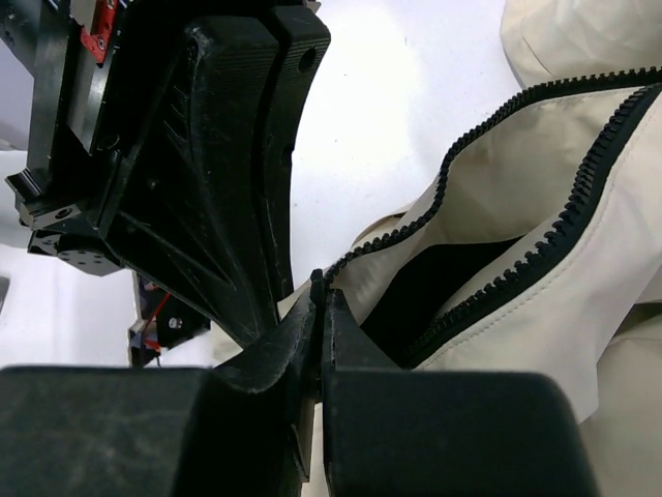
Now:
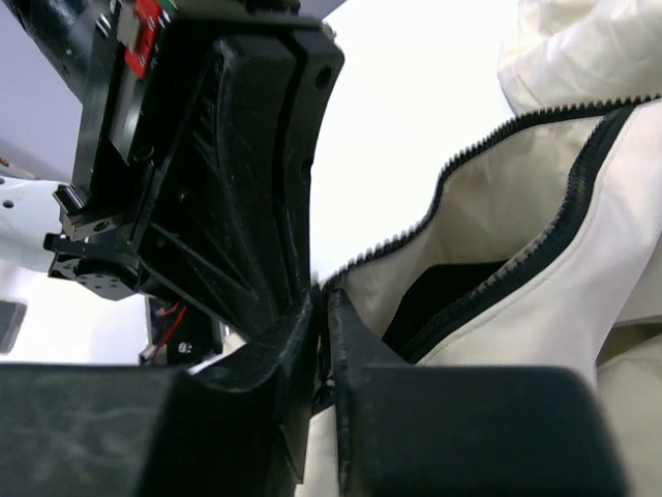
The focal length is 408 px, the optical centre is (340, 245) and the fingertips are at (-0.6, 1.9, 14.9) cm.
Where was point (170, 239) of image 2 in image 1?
[140, 228]
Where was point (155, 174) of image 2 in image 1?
[122, 162]
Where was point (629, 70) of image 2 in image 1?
[647, 34]
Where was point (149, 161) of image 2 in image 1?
[115, 149]
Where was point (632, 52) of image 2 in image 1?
[652, 13]
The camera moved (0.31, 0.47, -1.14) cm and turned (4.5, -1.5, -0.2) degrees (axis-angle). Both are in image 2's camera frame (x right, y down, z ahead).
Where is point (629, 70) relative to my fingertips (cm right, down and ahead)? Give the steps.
Same point in image 1: (647, 34)
Lens distortion: small
Without the rotation = (647, 34) rotated by (-4.5, 1.5, 0.2) degrees = (653, 70)
Shift in x = 653 − 629 = 24 px
Pixels from centre = 653 − 340 = 313 px
Depth = (focal length × move right − pixels from centre × move ahead) / shift = (408 × 0.31 − 313 × (-1.14)) / 24 = (126.48 − (-356.82)) / 24 = 483.3 / 24 = 20.1 cm
Right of the camera ≈ 14.5 cm
Down from the camera ≈ -8.7 cm
Offset = (right, down, depth) − fingertips = (14.5, -8.7, 20.1) − (-0.6, 1.9, 14.9) = (15.1, -10.6, 5.2) cm
If I closed now, would that point be between the fingertips? no
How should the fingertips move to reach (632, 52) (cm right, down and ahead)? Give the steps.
Same point in image 1: (652, 13)
Lens distortion: small, but the parallax is too slight for a reliable depth
Depth by eye ≈ 19.7 cm
Right of the camera ≈ 14.3 cm
Down from the camera ≈ -9.5 cm
Offset = (right, down, depth) − fingertips = (14.3, -9.5, 19.7) − (-0.6, 1.9, 14.9) = (14.9, -11.4, 4.8) cm
If I closed now, would that point be between the fingertips? no
